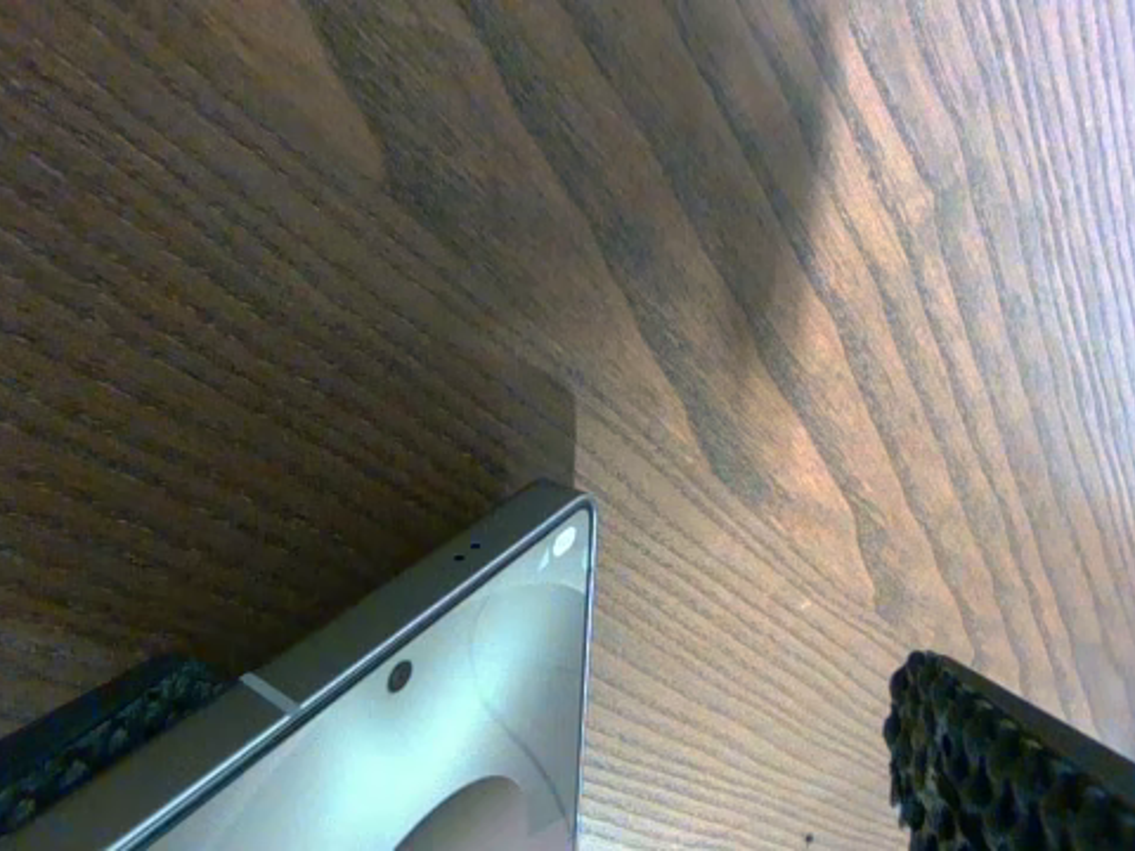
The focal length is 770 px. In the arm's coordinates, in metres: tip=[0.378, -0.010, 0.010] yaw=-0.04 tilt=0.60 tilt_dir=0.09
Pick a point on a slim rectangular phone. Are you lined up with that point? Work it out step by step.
Slim rectangular phone: at (396, 743)
Going straight down, the gripper lands at: (522, 673)
Gap right in the image: about -0.020 m
Gap up in the image: about 0.003 m
Image right, in the arm's axes = (cos(yaw), sin(yaw)) = (cos(-0.04), sin(-0.04)) = (0.999, -0.040)
Image up, in the arm's axes = (-sin(yaw), cos(yaw)) = (0.040, 0.999)
Move = gap right * image right + gap up * image up = -0.020 * (0.999, -0.040) + 0.003 * (0.040, 0.999) = (-0.020, 0.004) m
New position = tip + move = (0.378, -0.010) + (-0.020, 0.004) = (0.358, -0.006) m
Length of the move = sqrt((-0.020)^2 + 0.004^2) = 0.02040 m
Lined up (within 0.02 m)? 0.02040 >= 0.02, so no
